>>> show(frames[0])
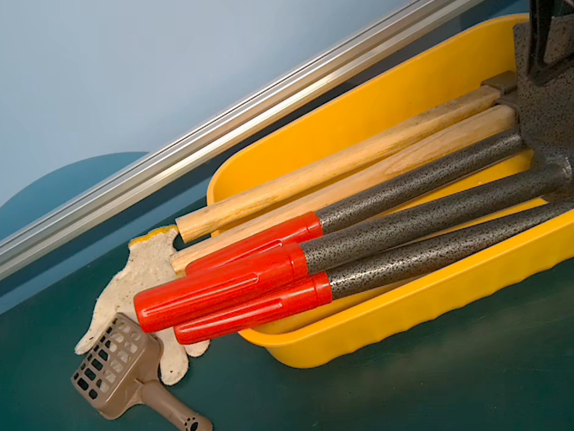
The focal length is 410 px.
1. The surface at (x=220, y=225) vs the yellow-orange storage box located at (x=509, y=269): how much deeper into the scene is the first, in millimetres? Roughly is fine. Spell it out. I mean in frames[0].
Eighty-one millimetres.
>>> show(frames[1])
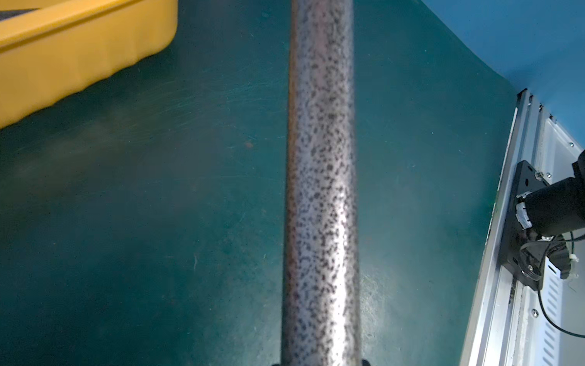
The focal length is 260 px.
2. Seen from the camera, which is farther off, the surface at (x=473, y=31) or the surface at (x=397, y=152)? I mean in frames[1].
The surface at (x=473, y=31).
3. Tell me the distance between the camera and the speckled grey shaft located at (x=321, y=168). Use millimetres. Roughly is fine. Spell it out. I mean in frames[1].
Sixty-eight millimetres.
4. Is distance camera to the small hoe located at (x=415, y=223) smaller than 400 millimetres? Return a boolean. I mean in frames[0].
True
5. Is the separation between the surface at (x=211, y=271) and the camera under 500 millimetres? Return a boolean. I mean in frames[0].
True
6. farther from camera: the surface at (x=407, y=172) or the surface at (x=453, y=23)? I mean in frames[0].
The surface at (x=453, y=23).
